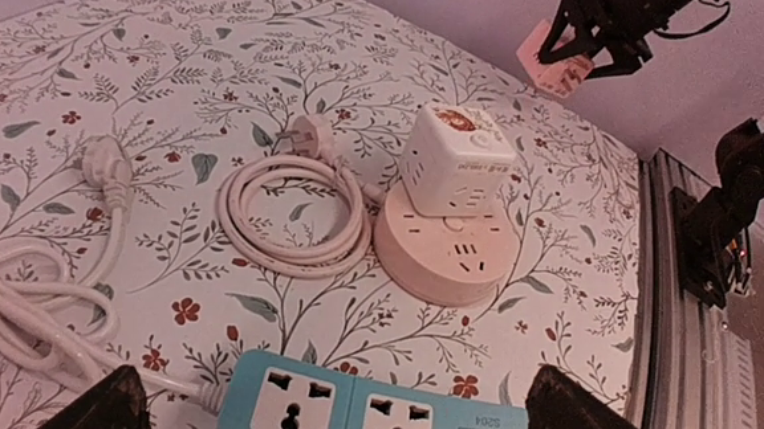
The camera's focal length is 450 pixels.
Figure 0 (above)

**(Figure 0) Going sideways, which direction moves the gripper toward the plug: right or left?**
left

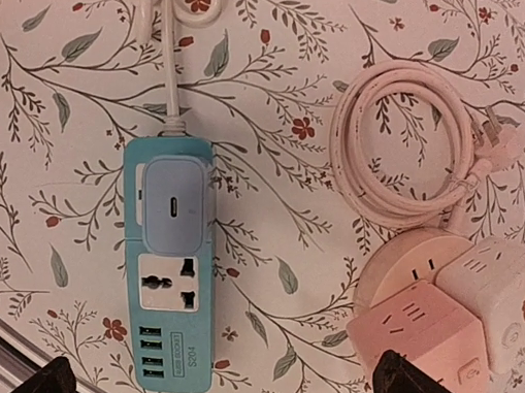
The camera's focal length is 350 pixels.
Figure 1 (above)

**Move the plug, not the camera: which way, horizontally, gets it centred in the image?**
left

